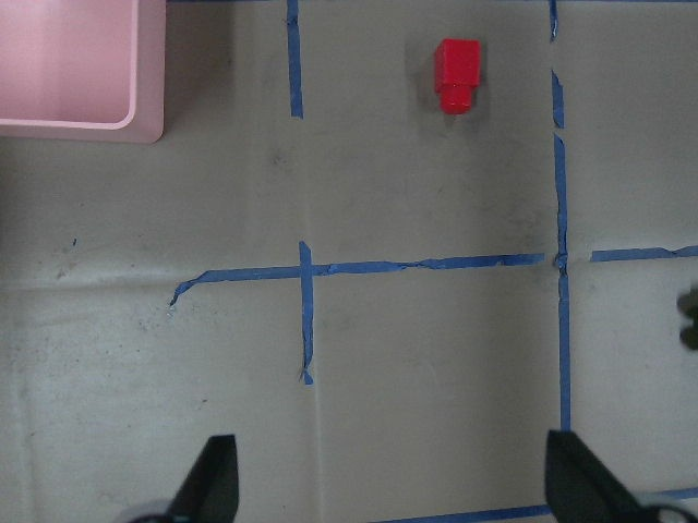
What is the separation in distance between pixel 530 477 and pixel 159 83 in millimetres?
482

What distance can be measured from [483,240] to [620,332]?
16.1 centimetres

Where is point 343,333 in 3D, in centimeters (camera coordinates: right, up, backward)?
(-0.7, -6.5, -45.7)

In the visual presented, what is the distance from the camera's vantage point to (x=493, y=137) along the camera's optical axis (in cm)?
46.1

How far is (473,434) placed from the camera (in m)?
0.474

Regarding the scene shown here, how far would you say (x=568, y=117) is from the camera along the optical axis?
0.467 meters

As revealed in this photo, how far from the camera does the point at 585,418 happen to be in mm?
483

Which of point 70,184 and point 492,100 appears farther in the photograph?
point 492,100

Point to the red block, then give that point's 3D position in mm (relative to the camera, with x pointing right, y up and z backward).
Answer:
(458, 75), at (89, 155, -422)

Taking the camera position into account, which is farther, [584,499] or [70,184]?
[70,184]

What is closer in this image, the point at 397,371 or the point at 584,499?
the point at 584,499

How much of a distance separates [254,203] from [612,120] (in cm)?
33.8

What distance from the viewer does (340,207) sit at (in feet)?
1.479

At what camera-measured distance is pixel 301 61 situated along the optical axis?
441mm

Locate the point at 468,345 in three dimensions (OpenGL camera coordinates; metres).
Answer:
(0.108, -0.078, -0.469)

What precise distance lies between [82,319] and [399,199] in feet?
0.966

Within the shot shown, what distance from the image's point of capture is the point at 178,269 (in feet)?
1.444

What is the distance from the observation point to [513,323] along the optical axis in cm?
47.2
